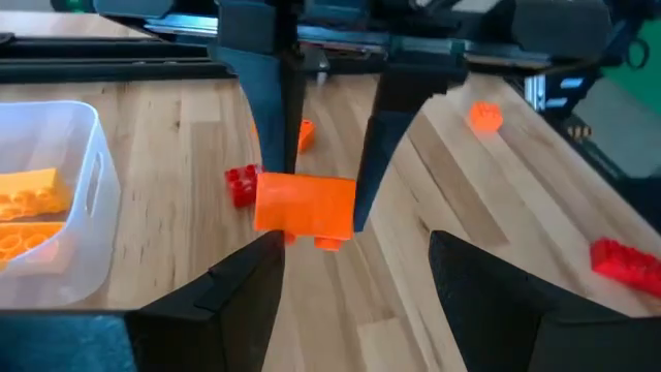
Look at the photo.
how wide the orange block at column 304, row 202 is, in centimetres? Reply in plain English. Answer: The real width of the orange block at column 304, row 202 is roughly 2.3 centimetres.
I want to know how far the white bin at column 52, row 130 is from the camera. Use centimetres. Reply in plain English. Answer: From where the picture was taken, the white bin at column 52, row 130 is about 27.8 centimetres away.
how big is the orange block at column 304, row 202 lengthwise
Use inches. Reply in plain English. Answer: End to end, the orange block at column 304, row 202 spans about 1.5 inches.
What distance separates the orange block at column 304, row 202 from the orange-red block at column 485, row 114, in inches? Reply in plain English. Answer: The orange block at column 304, row 202 and the orange-red block at column 485, row 114 are 15.1 inches apart.
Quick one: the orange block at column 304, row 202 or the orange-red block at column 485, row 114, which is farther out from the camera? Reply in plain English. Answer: Of the orange-red block at column 485, row 114 and the orange block at column 304, row 202, the one with the larger depth is the orange-red block.
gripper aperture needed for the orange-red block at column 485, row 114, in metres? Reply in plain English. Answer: The estimated width of the orange-red block at column 485, row 114 is 0.041 metres.
